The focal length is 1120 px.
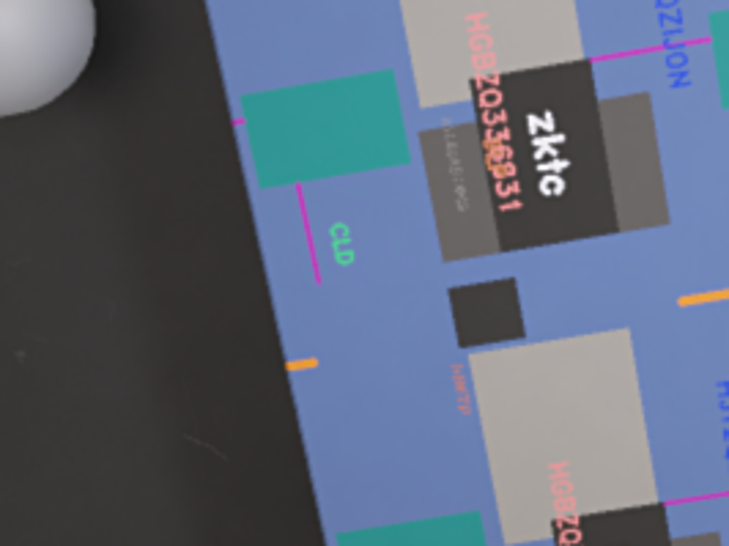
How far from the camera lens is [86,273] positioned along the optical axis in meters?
0.272

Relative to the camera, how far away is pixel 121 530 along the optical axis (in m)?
0.285

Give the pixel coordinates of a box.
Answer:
(705, 316)

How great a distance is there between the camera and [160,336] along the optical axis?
273 millimetres

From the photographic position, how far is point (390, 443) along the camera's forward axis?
0.210 metres

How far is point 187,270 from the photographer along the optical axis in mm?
268

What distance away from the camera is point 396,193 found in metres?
0.200
